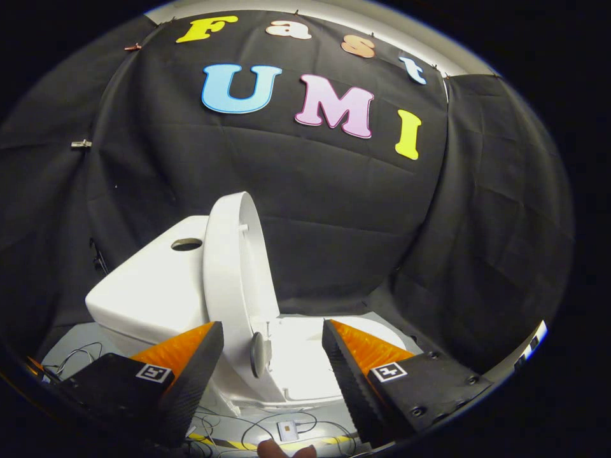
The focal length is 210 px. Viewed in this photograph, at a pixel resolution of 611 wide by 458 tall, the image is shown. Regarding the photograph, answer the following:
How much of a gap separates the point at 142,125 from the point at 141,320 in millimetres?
887

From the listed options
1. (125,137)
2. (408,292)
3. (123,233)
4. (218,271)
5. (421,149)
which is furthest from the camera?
(408,292)

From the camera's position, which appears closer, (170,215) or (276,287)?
(170,215)

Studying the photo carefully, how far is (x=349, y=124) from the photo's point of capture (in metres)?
0.78

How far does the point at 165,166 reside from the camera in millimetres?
642

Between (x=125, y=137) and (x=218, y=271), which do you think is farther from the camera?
(x=125, y=137)

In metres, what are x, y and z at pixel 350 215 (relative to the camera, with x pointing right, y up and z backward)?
(0.202, 0.070, -0.917)

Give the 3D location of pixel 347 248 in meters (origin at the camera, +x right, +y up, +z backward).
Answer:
(0.204, -0.104, -0.979)

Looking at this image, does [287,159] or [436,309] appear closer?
[287,159]

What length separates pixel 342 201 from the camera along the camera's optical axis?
88.2 cm

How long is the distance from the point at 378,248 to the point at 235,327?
99.7 centimetres

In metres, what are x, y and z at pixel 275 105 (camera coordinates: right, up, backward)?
(-0.094, 0.559, -0.677)

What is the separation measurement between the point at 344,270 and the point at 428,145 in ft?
2.97

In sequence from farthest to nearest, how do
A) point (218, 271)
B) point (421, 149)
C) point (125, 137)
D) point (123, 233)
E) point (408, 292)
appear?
point (408, 292) > point (421, 149) > point (123, 233) > point (125, 137) > point (218, 271)

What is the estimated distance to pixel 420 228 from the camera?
108.9 centimetres

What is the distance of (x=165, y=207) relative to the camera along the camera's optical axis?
2.326 feet

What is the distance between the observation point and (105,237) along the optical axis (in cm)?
64.8

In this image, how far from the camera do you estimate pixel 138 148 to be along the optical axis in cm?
58.2

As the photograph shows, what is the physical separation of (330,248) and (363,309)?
54.7 centimetres

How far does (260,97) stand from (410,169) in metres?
0.78

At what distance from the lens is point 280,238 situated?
872mm

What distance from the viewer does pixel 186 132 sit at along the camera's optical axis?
24.35 inches

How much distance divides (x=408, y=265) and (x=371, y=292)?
294mm
